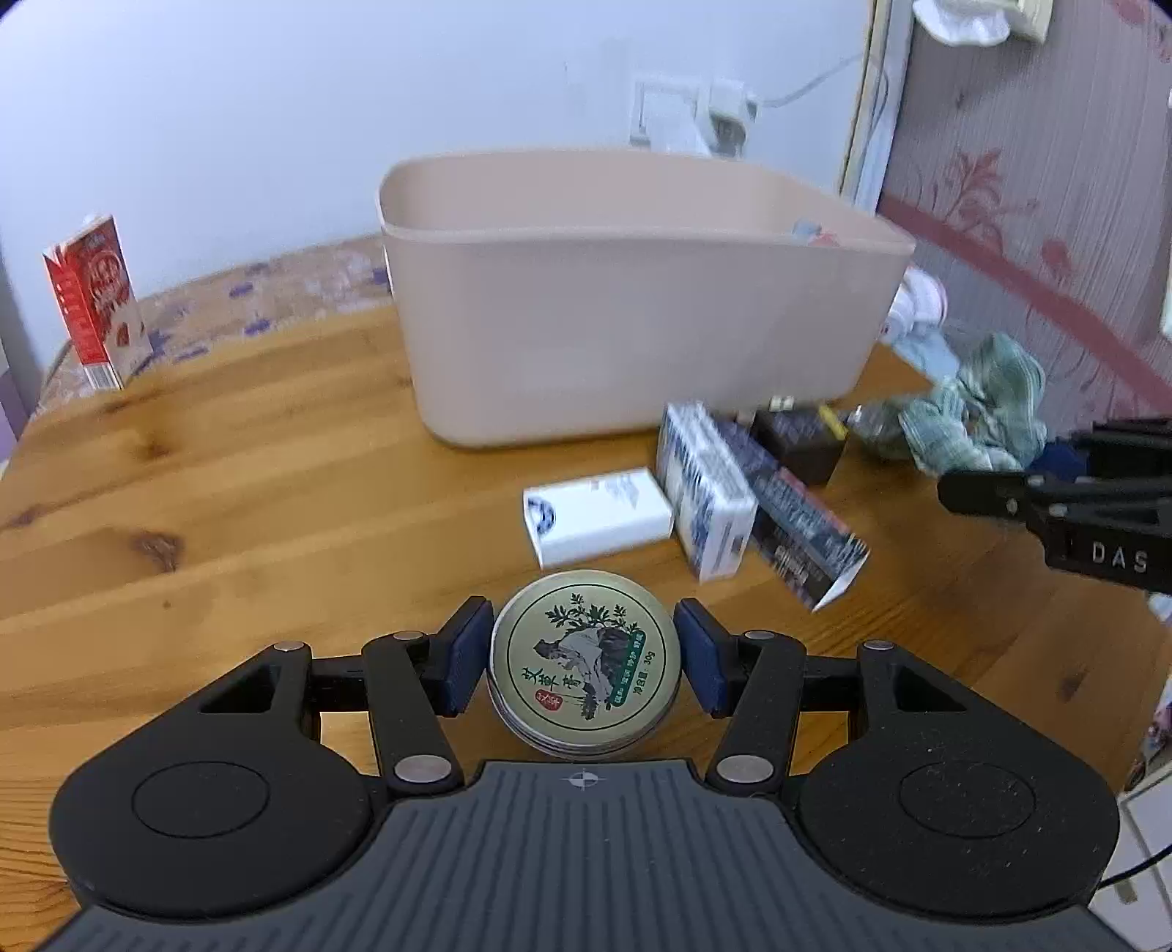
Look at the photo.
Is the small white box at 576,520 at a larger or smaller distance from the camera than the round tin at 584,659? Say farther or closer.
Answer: farther
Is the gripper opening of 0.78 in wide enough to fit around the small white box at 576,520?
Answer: No
